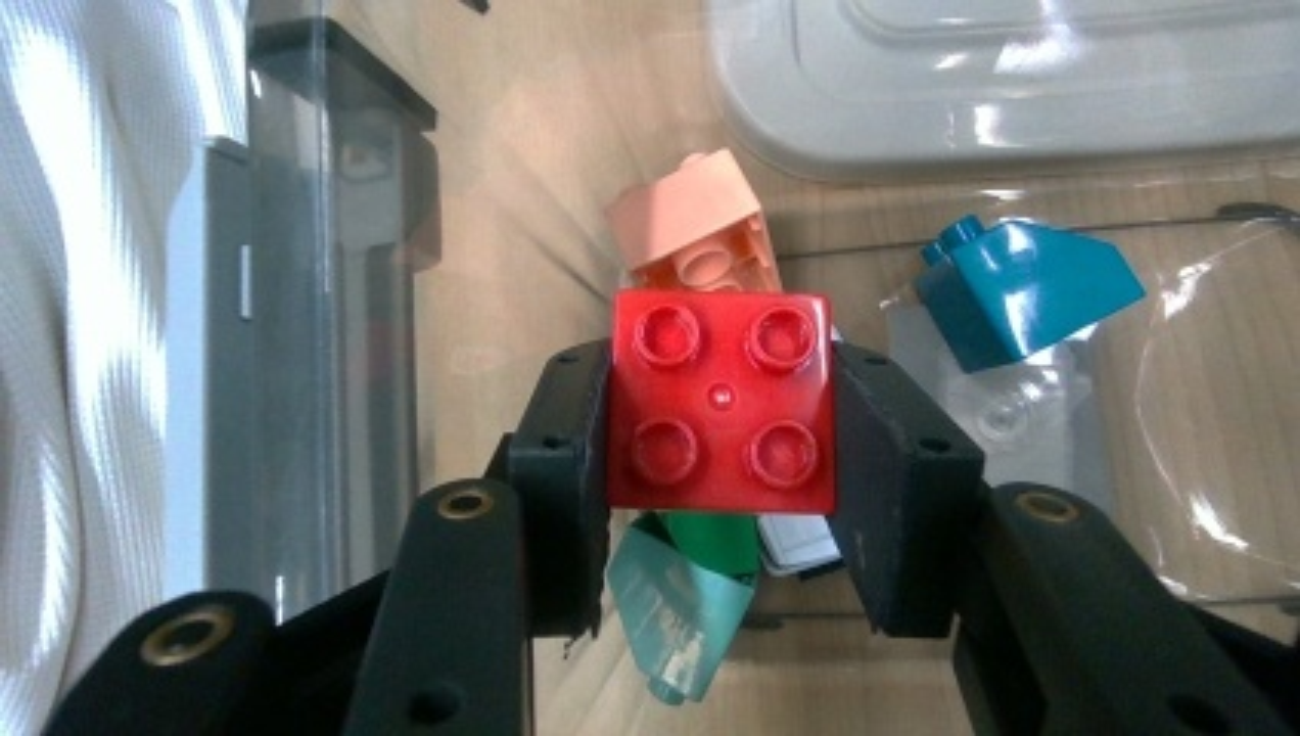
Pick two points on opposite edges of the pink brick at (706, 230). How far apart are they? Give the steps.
True span ≈ 3.0 cm
Edge pixels: (625, 251), (762, 217)
Span in the image = √((762 − 625)² + (251 − 217)²) = 141 px
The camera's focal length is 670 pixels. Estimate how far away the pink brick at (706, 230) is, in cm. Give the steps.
Depth = focal length × true span ÷ span in the image = 670 × 3.0 ÷ 141 = 14.3 cm
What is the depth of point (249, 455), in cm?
8.5
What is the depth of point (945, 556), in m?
0.07
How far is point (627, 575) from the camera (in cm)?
14.9
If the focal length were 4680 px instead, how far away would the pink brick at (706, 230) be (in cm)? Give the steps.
Depth = focal length × true span ÷ span in the image = 4680 × 3.0 ÷ 141 = 99.6 cm
